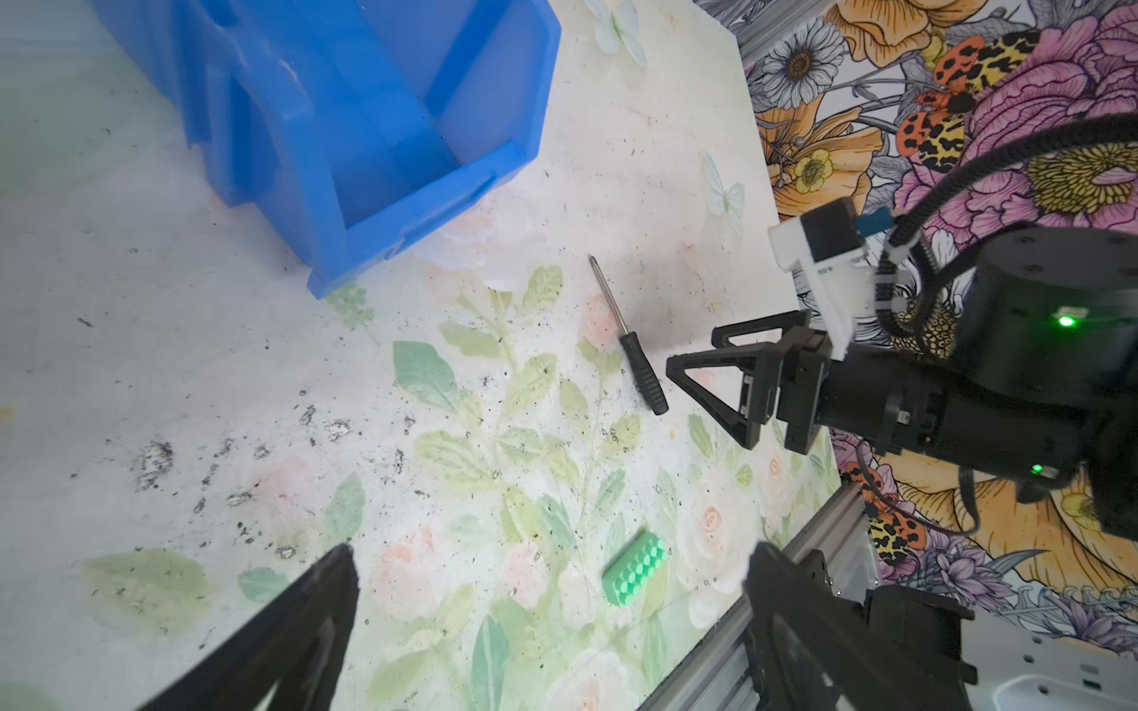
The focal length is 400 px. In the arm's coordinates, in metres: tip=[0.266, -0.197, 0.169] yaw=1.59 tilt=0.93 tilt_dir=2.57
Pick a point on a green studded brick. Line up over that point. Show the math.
Green studded brick: at (635, 569)
Going straight down, the gripper lands at: (375, 511)
Gap right in the picture: about 0.189 m
Gap up in the picture: about -0.052 m
Picture right, in the arm's axes = (cos(yaw), sin(yaw)) = (cos(1.59), sin(1.59)) = (-0.019, 1.000)
Picture up, in the arm's axes = (-sin(yaw), cos(yaw)) = (-1.000, -0.019)
Move = gap right * picture right + gap up * picture up = 0.189 * (-0.019, 1.000) + (-0.052) * (-1.000, -0.019) = (0.048, 0.190) m
Target = tip + move = (0.266, -0.197) + (0.048, 0.190) = (0.314, -0.007) m
Distance to move = sqrt(0.048^2 + 0.190^2) = 0.196 m
Lined up before the move (within 0.02 m)? 0.196 >= 0.02, so no
